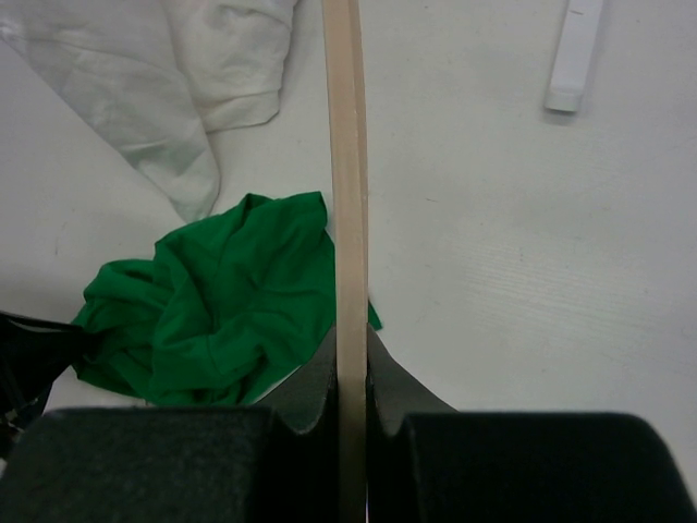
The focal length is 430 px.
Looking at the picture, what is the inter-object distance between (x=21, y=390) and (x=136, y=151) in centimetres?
23.1

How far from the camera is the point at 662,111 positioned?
0.374m

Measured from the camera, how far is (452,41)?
440 millimetres

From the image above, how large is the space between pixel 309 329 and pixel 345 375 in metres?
0.306

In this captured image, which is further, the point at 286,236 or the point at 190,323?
the point at 286,236

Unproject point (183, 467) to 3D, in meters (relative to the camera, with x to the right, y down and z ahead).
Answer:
(-0.013, 0.015, 0.032)

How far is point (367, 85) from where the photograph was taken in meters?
0.456

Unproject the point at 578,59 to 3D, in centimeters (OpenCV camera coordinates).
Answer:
(20.0, -18.8, 38.2)

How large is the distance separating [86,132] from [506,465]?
2.180ft

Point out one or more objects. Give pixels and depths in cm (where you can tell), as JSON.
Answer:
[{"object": "t-shirt", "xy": [218, 316], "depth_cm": 38.6}, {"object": "hanger", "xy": [346, 163]}]

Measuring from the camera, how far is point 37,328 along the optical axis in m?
0.341

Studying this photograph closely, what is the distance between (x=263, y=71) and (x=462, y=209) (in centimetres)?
25.5

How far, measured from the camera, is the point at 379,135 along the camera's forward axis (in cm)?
44.2

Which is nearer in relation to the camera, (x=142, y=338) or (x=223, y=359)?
(x=223, y=359)

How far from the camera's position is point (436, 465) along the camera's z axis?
0.105 ft

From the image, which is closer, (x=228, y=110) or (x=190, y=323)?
(x=190, y=323)

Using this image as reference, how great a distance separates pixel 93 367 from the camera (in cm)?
43.4

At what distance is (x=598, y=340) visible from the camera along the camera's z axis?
1.165ft
